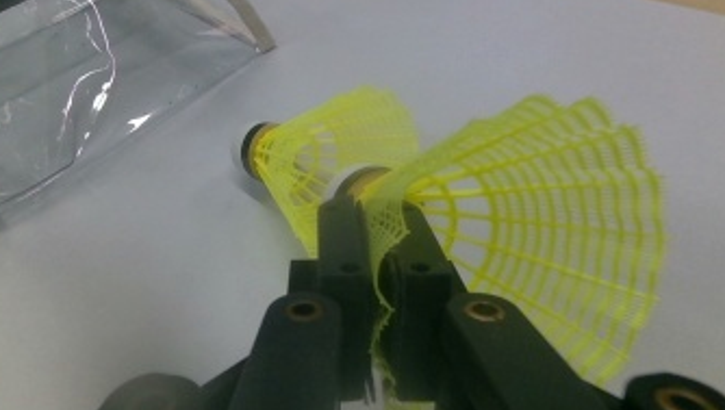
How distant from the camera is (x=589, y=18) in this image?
0.866 feet

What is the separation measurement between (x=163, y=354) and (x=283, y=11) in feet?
0.786

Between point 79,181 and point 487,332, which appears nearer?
point 487,332

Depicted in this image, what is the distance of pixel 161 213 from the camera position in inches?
8.38

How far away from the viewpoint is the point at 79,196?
0.227 meters

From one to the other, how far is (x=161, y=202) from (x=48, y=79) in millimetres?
171

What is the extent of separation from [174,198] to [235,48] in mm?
122

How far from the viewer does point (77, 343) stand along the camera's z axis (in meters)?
0.174

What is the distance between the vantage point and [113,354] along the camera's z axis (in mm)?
170

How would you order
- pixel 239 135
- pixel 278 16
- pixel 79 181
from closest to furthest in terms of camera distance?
pixel 239 135
pixel 79 181
pixel 278 16

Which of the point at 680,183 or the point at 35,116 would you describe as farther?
the point at 35,116

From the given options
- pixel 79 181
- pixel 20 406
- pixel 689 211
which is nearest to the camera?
pixel 20 406

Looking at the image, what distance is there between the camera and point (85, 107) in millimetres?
275

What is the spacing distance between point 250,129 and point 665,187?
166mm

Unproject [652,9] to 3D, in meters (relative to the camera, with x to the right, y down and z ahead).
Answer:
(0.152, -0.103, 0.261)

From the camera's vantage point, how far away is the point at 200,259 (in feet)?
0.635

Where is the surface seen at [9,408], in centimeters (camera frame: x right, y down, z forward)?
(-12.9, 7.5, 16.1)

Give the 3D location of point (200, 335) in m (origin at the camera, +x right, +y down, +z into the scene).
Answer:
(-0.061, 0.049, 0.171)

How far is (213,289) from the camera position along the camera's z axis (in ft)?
0.601

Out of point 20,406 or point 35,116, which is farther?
point 35,116

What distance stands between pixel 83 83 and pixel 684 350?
338 millimetres

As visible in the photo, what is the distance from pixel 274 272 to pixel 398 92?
4.63 inches

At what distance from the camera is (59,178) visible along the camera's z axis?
238 millimetres
